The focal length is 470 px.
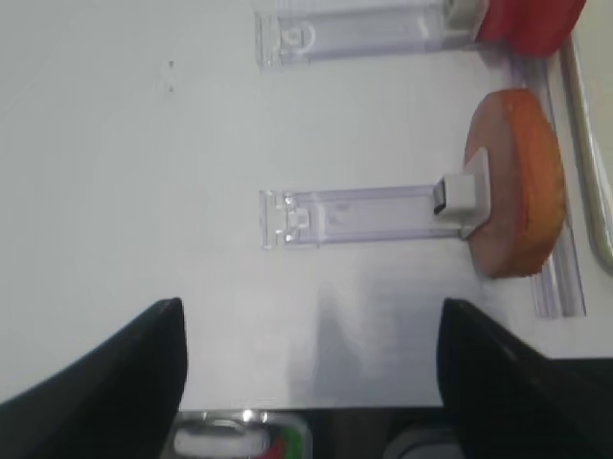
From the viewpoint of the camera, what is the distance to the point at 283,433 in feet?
0.903

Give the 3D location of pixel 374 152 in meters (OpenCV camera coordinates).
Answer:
(0.044, -0.037, 0.309)

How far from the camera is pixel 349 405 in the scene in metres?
0.274

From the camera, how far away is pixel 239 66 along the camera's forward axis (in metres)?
0.331

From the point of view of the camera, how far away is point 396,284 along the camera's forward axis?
0.945ft

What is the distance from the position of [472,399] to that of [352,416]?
19.5cm

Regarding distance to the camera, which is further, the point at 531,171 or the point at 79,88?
the point at 79,88

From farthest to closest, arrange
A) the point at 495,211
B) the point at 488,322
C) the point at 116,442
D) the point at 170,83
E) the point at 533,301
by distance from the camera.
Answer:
the point at 170,83 → the point at 533,301 → the point at 495,211 → the point at 488,322 → the point at 116,442

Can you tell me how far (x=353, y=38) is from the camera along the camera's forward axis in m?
0.328

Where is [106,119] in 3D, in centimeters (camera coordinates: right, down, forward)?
(-14.1, -6.2, 33.1)

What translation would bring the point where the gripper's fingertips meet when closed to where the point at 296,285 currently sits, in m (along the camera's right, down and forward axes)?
(-0.008, 0.020, 0.172)

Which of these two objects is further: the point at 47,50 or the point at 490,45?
the point at 47,50

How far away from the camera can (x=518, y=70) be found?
0.313 m

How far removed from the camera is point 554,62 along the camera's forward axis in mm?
309

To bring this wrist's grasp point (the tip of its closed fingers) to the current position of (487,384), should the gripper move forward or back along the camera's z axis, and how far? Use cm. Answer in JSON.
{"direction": "back", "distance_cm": 3.0}

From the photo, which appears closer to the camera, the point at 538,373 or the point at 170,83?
the point at 538,373

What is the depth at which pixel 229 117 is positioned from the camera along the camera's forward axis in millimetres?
323

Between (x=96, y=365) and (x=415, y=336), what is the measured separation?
22.7 cm

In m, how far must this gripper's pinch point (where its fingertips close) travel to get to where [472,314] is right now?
0.039

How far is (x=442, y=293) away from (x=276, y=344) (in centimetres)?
10.6

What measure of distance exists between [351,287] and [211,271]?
0.090 m

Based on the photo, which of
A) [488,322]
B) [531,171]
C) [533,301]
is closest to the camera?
[488,322]

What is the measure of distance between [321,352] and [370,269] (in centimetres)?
5.8

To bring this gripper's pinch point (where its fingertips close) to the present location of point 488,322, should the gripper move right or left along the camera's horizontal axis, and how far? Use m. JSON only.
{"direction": "right", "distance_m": 0.038}

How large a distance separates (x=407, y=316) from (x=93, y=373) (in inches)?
8.95

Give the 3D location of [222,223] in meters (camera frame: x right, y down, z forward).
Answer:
(-0.055, 0.010, 0.306)

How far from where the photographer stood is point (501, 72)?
31.4 cm
